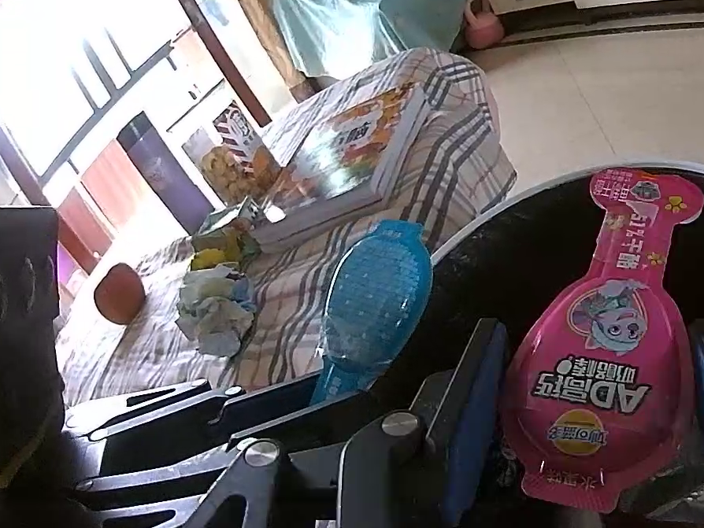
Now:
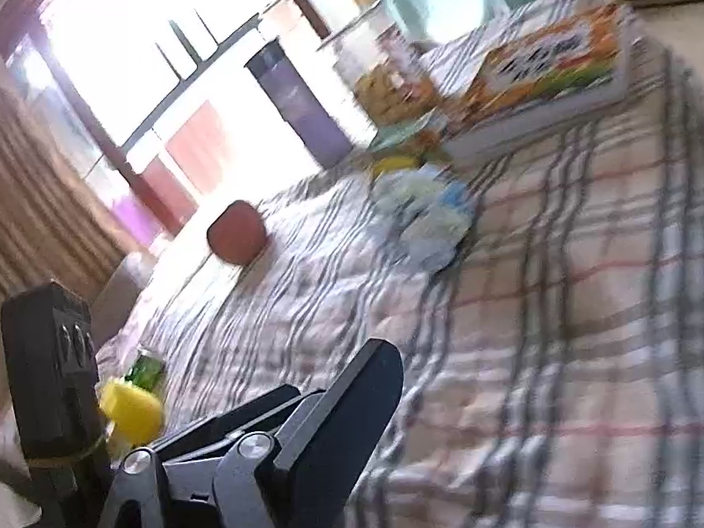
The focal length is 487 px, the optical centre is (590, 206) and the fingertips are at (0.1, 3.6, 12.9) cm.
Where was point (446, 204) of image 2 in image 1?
[234, 300]
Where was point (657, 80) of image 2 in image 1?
[416, 175]
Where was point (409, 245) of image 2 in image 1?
[201, 338]
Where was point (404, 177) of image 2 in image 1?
[199, 278]
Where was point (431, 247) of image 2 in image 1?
[219, 339]
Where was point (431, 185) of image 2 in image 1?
[222, 283]
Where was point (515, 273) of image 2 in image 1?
[267, 369]
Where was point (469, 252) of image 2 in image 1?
[249, 343]
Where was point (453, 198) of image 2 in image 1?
[241, 293]
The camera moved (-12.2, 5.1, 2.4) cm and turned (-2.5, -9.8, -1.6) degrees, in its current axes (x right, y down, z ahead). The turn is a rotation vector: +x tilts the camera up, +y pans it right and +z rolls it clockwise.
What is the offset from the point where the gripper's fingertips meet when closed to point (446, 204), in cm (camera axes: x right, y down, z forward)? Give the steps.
In image 1: (234, 300)
Lens distortion: too large to triangulate
Estimated depth ≈ 30.0 cm
Right of the camera ≈ -9.2 cm
Down from the camera ≈ -0.1 cm
Offset = (right, down, depth) - fingertips = (-9.2, -0.1, 30.0) - (0.1, 3.6, 12.9) = (-9.3, -3.7, 17.1) cm
Between the fingers? no
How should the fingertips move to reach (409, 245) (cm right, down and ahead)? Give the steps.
In image 1: (201, 338)
Lens distortion: too large to triangulate
Estimated depth ≈ 27.1 cm
Right of the camera ≈ -10.7 cm
Down from the camera ≈ 2.3 cm
Offset = (right, down, depth) - fingertips = (-10.7, 2.3, 27.1) - (0.1, 3.6, 12.9) = (-10.8, -1.3, 14.2) cm
Between the fingers? no
